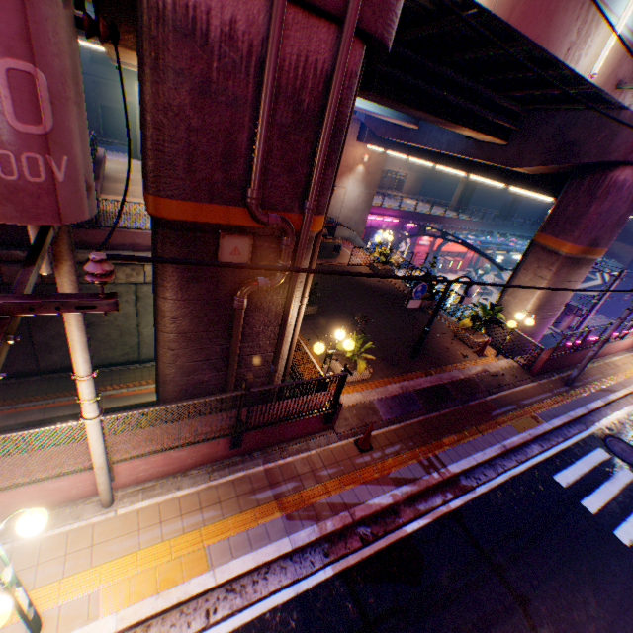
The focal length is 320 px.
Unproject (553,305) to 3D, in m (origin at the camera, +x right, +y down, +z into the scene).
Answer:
(10.55, -0.51, 14.09)

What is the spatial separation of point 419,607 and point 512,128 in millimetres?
15442

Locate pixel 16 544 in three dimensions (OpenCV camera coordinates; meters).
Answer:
(-4.73, 3.59, 4.98)

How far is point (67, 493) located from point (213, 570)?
9.29ft

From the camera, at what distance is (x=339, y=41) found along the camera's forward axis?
4695 millimetres

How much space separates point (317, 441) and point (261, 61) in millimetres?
7612

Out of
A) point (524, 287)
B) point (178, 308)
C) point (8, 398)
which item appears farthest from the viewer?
point (8, 398)

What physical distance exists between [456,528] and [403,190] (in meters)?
60.8

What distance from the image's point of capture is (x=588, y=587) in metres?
6.66

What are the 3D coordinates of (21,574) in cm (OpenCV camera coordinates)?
(-440, 384, 472)

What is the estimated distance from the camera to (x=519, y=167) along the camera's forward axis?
12.7 metres

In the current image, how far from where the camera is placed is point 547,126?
38.8 ft

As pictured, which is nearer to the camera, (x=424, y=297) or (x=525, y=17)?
(x=525, y=17)

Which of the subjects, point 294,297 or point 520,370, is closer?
point 294,297

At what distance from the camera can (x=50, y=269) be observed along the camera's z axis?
321cm

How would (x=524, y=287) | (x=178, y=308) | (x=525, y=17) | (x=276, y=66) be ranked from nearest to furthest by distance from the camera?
(x=524, y=287)
(x=276, y=66)
(x=178, y=308)
(x=525, y=17)

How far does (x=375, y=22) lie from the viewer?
484 cm

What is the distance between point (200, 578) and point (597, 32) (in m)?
14.6

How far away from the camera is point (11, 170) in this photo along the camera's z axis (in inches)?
75.4

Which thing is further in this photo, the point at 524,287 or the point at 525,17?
the point at 525,17

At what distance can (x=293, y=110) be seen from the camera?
200 inches

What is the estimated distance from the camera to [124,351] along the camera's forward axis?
52.4 ft

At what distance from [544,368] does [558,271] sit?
3.98m
